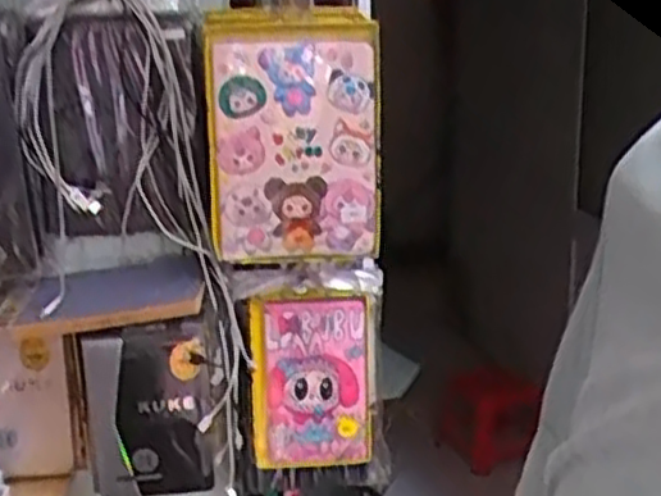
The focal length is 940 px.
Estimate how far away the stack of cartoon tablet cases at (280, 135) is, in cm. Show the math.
Edges: (293, 8), (293, 259)
Real size ≈ 28.8 cm
Size in pixels = 259 - 8 = 251 px
Distance from the camera = focal length × real size / size in pixels = 940 × 28.8 / 251 = 107.9 cm
